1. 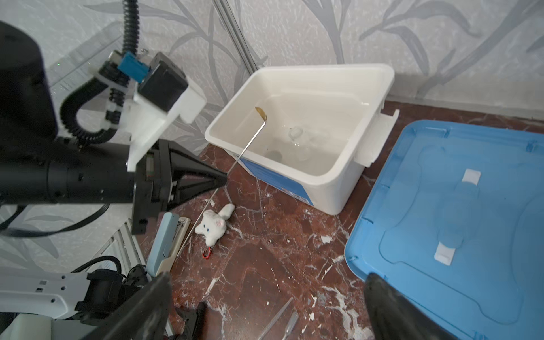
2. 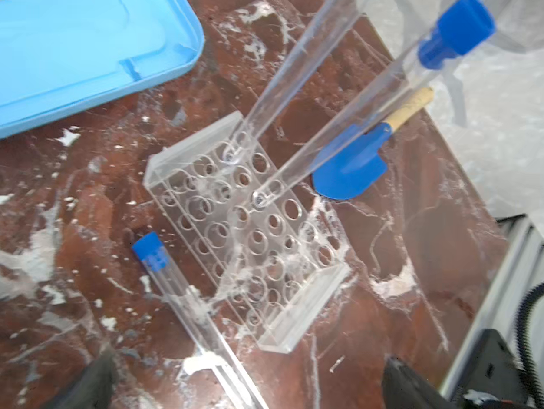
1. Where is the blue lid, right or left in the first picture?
right
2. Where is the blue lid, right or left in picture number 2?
right
